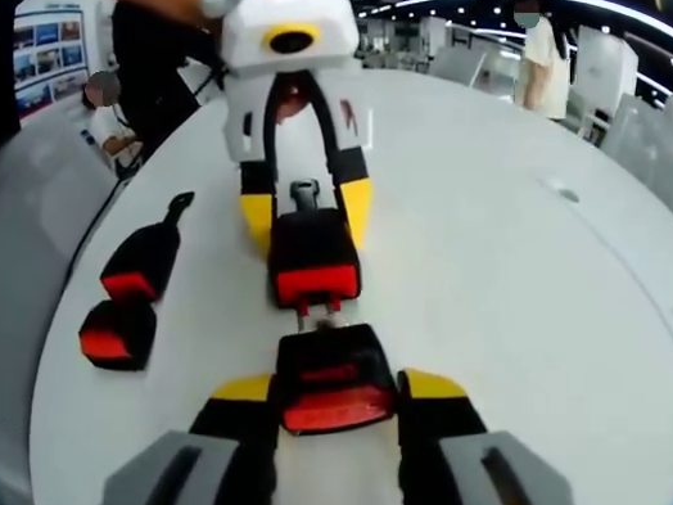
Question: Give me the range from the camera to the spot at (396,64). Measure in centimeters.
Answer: Approximately 436.1 centimeters.

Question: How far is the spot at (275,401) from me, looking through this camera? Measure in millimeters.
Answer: 86 millimeters.

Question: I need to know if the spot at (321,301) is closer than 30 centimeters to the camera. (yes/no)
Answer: Yes.

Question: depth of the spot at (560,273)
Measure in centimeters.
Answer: The depth is 16.9 centimeters.

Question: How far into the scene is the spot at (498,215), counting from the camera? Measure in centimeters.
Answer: I'd say 22.7 centimeters.

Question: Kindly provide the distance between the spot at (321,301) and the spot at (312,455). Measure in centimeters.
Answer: About 8.4 centimeters apart.

